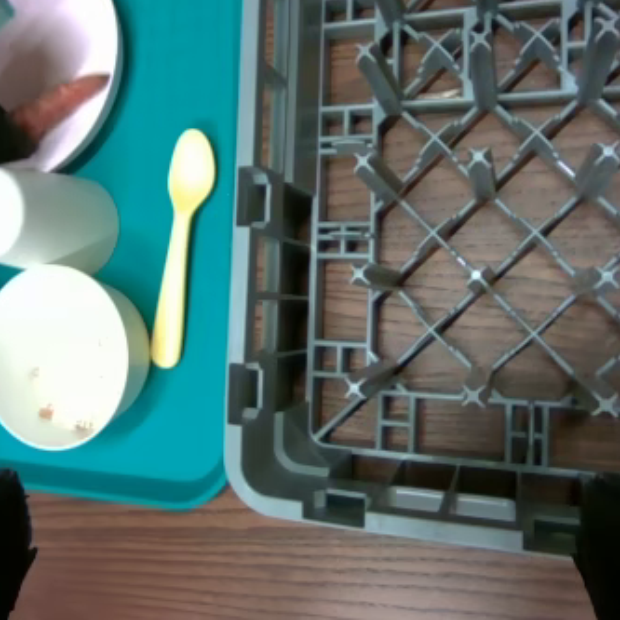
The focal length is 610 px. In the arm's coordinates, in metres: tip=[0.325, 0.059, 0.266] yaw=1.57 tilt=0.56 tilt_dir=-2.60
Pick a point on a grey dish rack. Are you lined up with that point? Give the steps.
Grey dish rack: at (432, 53)
Spot straight below the gripper: (447, 361)
Gap right in the image ≈ -0.005 m
Gap up in the image ≈ 0.177 m
Image right, in the arm's axes = (cos(yaw), sin(yaw)) = (cos(1.57), sin(1.57)) = (0.001, 1.000)
Image up, in the arm's axes = (-sin(yaw), cos(yaw)) = (-1.000, 0.001)
Move = gap right · image right + gap up · image up = -0.005 · (0.001, 1.000) + 0.177 · (-1.000, 0.001) = (-0.177, -0.005) m
Goal = tip + move = (0.325, 0.059) + (-0.177, -0.005) = (0.148, 0.054) m
Distance to move = √((-0.177)² + (-0.005)²) = 0.177 m
Lined up (within 0.02 m)? 0.177 ≥ 0.02, so no
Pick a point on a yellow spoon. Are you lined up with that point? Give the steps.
Yellow spoon: at (192, 162)
Spot straight below the gripper: (447, 361)
Gap right in the image ≈ -0.164 m
Gap up in the image ≈ 0.127 m
Image right, in the arm's axes = (cos(yaw), sin(yaw)) = (cos(1.57), sin(1.57)) = (0.001, 1.000)
Image up, in the arm's axes = (-sin(yaw), cos(yaw)) = (-1.000, 0.001)
Move = gap right · image right + gap up · image up = -0.164 · (0.001, 1.000) + 0.127 · (-1.000, 0.001) = (-0.127, -0.164) m
Goal = tip + move = (0.325, 0.059) + (-0.127, -0.164) = (0.198, -0.105) m
Distance to move = √((-0.127)² + (-0.164)²) = 0.207 m
Lined up (within 0.02 m)? 0.207 ≥ 0.02, so no
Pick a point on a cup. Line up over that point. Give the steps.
Cup: at (32, 216)
Spot straight below the gripper: (447, 361)
Gap right in the image ≈ -0.241 m
Gap up in the image ≈ 0.086 m
Image right, in the arm's axes = (cos(yaw), sin(yaw)) = (cos(1.57), sin(1.57)) = (0.001, 1.000)
Image up, in the arm's axes = (-sin(yaw), cos(yaw)) = (-1.000, 0.001)
Move = gap right · image right + gap up · image up = -0.241 · (0.001, 1.000) + 0.086 · (-1.000, 0.001) = (-0.086, -0.241) m
Goal = tip + move = (0.325, 0.059) + (-0.086, -0.241) = (0.239, -0.182) m
Distance to move = √((-0.086)² + (-0.241)²) = 0.256 m
Lined up already (within 0.02 m)? 0.256 ≥ 0.02, so no
